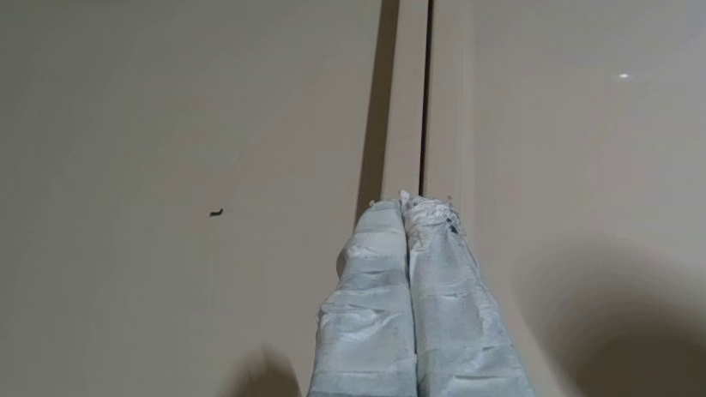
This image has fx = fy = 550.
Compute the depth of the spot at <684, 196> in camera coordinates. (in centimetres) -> 25.1 cm
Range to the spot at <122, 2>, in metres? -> 0.329 m
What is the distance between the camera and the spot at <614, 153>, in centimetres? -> 26.7 cm
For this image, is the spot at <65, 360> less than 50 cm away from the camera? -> yep
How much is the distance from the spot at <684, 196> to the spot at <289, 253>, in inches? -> 7.2 in
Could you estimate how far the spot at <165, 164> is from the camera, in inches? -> 10.2 in
